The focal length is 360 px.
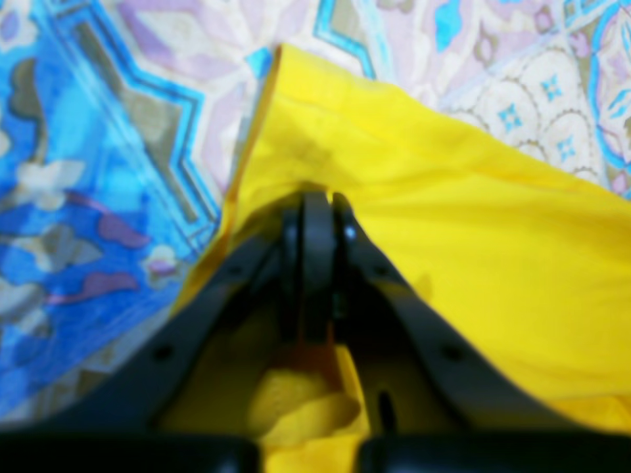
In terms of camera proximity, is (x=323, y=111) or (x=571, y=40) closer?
(x=323, y=111)

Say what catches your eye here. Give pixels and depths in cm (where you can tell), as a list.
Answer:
- tablecloth (33,198): 9.1 cm
- T-shirt (513,276)

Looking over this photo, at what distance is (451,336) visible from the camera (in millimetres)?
68

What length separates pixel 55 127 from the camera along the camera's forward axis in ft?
0.296

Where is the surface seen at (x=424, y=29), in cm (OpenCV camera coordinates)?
(3.8, -7.3, 12.5)

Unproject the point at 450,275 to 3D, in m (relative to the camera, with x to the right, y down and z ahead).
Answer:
(0.052, 0.015, 0.138)

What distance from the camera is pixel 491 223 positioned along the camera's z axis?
14.1 cm

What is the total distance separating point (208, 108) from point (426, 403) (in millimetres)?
92

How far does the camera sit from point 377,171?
4.77 inches

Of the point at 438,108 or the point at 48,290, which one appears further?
the point at 438,108

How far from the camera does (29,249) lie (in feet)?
0.304

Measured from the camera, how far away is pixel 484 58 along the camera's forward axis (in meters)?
0.137

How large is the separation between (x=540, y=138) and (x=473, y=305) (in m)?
0.078

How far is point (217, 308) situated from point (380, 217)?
7.2cm

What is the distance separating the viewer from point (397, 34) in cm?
12.1

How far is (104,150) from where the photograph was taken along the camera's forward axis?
0.310ft

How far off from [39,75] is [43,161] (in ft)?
0.068

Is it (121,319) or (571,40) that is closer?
(121,319)
